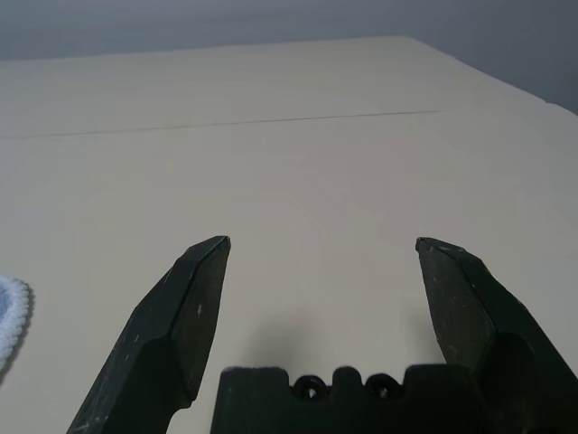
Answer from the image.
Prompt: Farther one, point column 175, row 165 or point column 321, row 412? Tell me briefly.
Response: Point column 175, row 165 is farther.

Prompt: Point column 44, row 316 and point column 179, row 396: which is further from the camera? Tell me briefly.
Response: I think point column 44, row 316.

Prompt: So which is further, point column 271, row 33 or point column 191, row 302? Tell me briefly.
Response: I'd go with point column 271, row 33.

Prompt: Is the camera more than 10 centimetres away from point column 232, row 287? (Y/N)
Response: Y.

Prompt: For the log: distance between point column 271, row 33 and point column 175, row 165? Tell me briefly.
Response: Looks like 62.4 centimetres.

